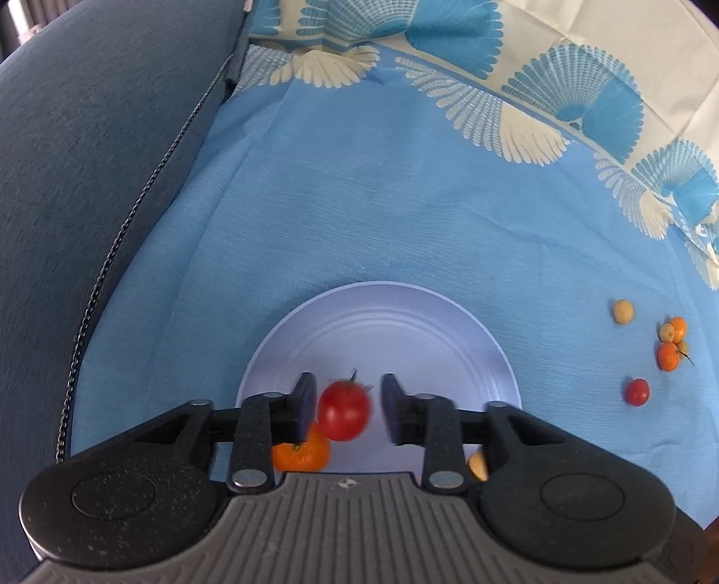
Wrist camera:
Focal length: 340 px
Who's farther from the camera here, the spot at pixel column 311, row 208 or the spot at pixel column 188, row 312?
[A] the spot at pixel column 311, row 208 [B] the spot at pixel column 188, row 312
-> [A]
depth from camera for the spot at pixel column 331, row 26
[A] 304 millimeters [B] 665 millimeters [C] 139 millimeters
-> [A]
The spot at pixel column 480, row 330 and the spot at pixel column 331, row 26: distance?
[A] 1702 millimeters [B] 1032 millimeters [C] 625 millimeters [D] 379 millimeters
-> [D]
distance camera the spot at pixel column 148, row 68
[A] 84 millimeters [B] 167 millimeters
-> [B]
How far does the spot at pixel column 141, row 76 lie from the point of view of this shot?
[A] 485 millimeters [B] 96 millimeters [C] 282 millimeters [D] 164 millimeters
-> [D]
